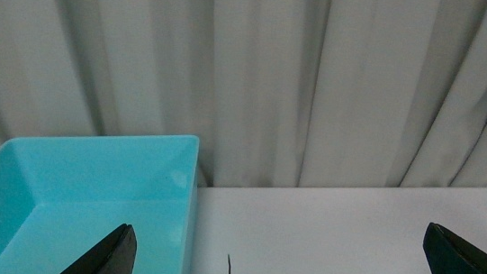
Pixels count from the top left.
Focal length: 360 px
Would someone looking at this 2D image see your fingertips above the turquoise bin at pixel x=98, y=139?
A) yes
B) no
B
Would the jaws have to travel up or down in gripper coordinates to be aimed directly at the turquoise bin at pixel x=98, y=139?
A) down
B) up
A
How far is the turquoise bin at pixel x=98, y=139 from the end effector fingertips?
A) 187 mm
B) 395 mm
B
